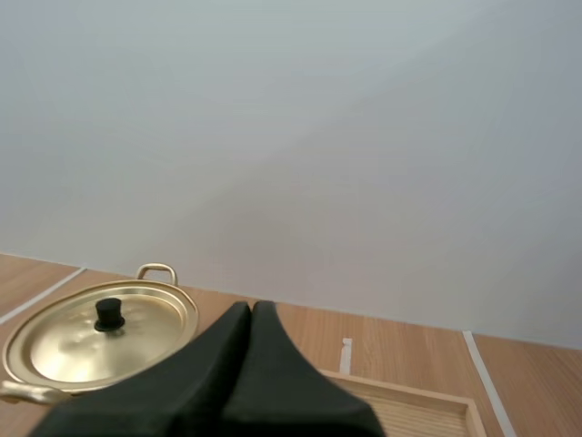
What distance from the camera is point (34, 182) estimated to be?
0.56m

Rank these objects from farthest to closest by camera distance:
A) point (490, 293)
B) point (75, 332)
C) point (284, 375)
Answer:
point (490, 293)
point (75, 332)
point (284, 375)

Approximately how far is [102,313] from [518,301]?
49.6cm

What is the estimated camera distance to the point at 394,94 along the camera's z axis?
40.8 centimetres

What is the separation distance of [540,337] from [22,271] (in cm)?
79.1

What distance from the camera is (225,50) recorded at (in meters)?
0.43

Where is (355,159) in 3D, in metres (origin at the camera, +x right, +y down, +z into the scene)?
(0.078, -0.078, 0.443)

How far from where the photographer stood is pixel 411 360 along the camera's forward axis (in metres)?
0.43

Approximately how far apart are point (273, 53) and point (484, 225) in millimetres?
334

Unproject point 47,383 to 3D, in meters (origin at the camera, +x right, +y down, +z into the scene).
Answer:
(-0.191, 0.126, 0.272)

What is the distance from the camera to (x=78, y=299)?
387 mm

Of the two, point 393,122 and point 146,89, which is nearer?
point 393,122

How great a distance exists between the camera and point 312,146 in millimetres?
448

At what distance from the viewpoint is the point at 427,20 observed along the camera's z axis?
0.38 metres

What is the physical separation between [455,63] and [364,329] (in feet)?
1.14

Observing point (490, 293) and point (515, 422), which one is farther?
point (490, 293)

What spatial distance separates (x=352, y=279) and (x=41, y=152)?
0.51 m

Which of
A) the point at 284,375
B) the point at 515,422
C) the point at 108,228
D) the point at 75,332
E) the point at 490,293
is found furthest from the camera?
the point at 108,228

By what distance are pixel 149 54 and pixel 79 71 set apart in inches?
4.38

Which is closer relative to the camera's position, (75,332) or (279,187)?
(75,332)

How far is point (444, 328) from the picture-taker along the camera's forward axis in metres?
0.50

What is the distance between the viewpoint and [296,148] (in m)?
0.45

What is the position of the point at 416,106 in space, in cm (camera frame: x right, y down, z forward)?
(14.3, -13.4, 40.8)
